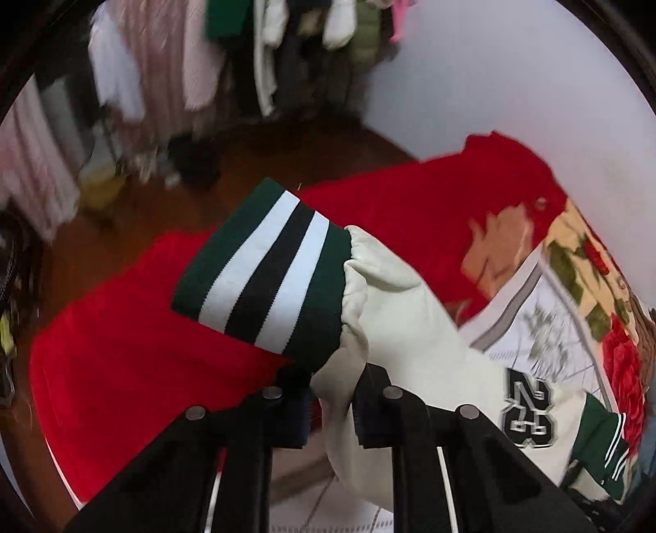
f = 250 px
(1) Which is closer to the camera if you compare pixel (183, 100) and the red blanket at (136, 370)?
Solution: The red blanket at (136, 370), by the look of it.
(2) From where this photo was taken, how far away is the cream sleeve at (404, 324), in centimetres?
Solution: Its depth is about 14.8 centimetres.
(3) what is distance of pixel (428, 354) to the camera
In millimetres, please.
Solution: Close to 153 millimetres.
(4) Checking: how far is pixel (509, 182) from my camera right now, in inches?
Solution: Roughly 15.8 inches.
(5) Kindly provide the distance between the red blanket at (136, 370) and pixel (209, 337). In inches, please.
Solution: Around 2.8 inches, point to point.
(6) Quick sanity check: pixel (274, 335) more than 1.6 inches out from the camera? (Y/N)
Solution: Y
